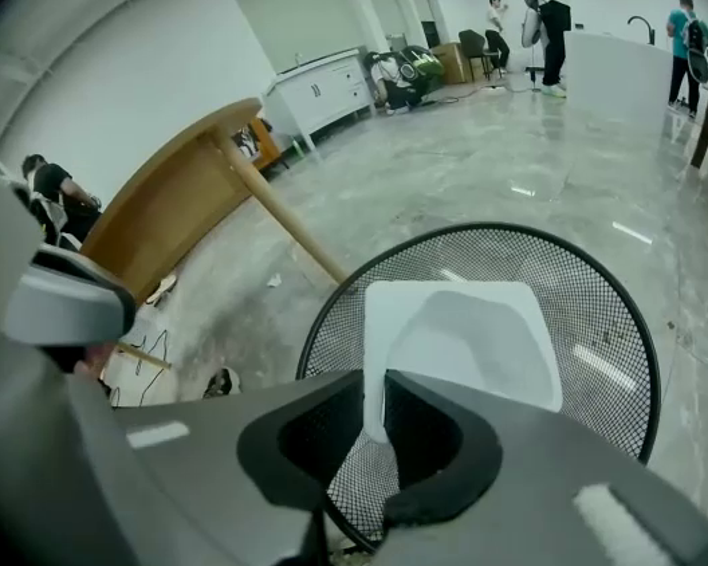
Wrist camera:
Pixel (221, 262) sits 103.4 centimetres from the camera.
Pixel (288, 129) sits 180.2 centimetres from the camera.
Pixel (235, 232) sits 122.4 centimetres from the camera.
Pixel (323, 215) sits 83.2 centimetres from the camera.
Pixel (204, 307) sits 82.7 centimetres from the camera.
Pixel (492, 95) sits 112.5 centimetres from the camera.
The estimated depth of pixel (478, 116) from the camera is 91.8 centimetres.
